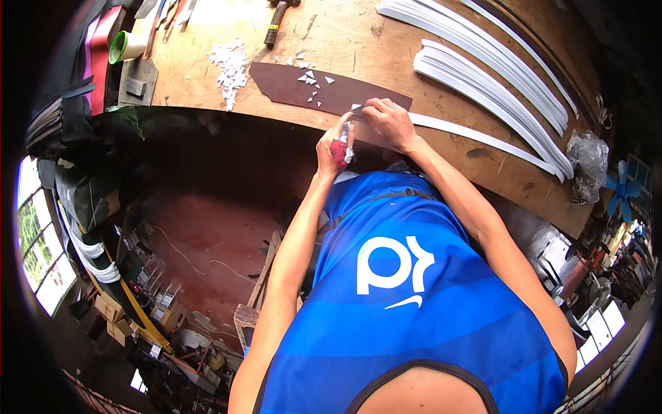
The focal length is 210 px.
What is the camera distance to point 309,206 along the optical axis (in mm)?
412

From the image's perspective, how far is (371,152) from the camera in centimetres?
119.4

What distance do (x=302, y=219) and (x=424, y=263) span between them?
0.785 feet

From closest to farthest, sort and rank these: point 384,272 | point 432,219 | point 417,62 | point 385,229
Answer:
1. point 384,272
2. point 385,229
3. point 432,219
4. point 417,62

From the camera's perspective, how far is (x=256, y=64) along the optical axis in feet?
1.364

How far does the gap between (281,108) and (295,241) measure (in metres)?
0.330

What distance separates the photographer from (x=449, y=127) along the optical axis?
1.569ft

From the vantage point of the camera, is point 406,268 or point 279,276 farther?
point 279,276

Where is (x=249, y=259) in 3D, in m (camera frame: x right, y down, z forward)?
(-0.794, 0.437, 1.648)

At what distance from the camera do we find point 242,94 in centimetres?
45.4

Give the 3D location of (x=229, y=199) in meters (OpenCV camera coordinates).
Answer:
(-0.836, -0.061, 1.415)

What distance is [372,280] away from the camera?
24.8cm

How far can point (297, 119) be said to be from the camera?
0.489 meters

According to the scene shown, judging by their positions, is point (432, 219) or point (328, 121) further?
point (328, 121)

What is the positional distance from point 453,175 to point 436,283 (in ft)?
0.710

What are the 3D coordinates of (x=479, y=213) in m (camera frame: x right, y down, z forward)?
(0.230, 0.010, 0.303)

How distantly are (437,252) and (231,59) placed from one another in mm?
632

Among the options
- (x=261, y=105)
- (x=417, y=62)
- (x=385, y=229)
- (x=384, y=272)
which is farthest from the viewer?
(x=261, y=105)

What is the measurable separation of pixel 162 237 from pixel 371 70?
2246 mm

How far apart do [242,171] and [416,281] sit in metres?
1.399

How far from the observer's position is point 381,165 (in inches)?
49.34

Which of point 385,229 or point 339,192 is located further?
point 339,192

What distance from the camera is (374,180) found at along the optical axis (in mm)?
481
